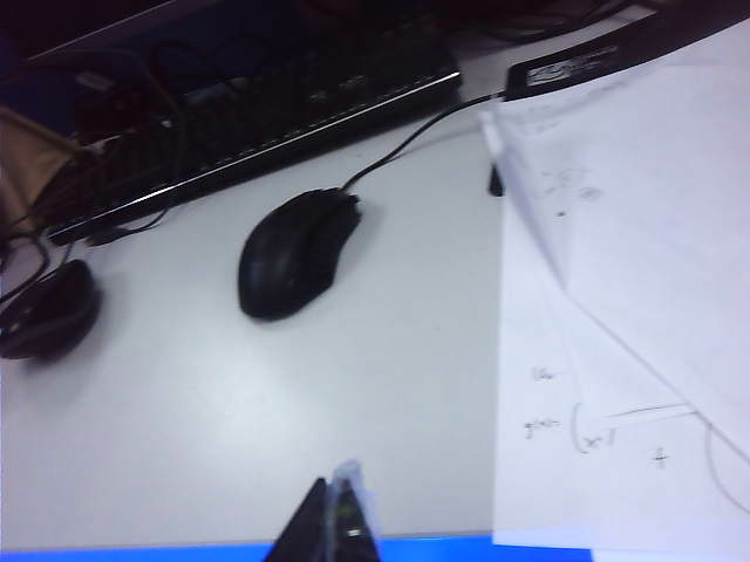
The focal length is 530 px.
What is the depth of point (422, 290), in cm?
31.2
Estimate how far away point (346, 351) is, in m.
0.30
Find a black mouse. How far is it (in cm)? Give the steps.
Location: (293, 248)
Opposite edges: (251, 233), (335, 270)
Apparent span = √((335 − 251)² + (270 − 233)²) = 92 px
True span ≈ 6.2 cm
Distance from the camera = focal length × true span ÷ apparent span = 530 × 6.2 ÷ 92 = 35.7 cm
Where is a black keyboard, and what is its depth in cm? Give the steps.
Location: (363, 76)
Opposite edges: (35, 208), (444, 45)
Apparent span = √((444 − 35)² + (208 − 45)²) = 440 px
True span ≈ 44.3 cm
Distance from the camera = focal length × true span ÷ apparent span = 530 × 44.3 ÷ 440 = 53.4 cm
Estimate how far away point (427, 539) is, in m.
0.21
